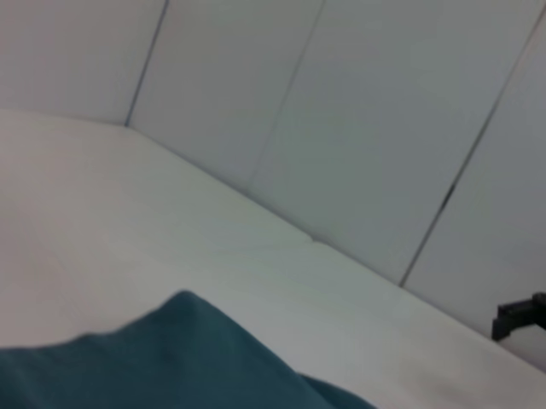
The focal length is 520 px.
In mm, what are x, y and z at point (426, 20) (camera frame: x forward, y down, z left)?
(878, -314, -268)

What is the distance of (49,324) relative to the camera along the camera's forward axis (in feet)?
1.46

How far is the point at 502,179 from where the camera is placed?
82.2cm

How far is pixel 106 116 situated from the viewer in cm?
121.5

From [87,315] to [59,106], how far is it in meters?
0.76

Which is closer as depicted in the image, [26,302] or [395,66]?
[26,302]

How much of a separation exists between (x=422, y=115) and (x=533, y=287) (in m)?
0.33

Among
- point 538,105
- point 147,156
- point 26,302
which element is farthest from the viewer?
point 147,156

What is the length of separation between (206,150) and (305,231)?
30.6 cm

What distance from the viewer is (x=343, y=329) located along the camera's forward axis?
661 mm

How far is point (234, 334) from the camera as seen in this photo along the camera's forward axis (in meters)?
0.54

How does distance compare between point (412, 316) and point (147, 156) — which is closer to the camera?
point (412, 316)

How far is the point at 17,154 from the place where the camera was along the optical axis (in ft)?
2.65

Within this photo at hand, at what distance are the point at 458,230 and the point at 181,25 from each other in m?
0.76

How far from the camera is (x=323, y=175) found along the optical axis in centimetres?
99.7

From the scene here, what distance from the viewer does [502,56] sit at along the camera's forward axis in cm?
81.6

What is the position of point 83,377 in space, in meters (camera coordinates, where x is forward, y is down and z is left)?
(0.398, 0.129, 0.139)

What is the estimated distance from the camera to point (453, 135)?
0.86 meters

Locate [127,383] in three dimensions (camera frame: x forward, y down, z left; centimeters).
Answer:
(41.1, 13.8, 10.9)

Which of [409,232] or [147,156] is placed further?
[147,156]

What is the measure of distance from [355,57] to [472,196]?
32.6 cm

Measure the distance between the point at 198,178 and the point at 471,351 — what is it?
0.61m

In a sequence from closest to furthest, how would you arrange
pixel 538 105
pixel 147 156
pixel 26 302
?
pixel 26 302, pixel 538 105, pixel 147 156
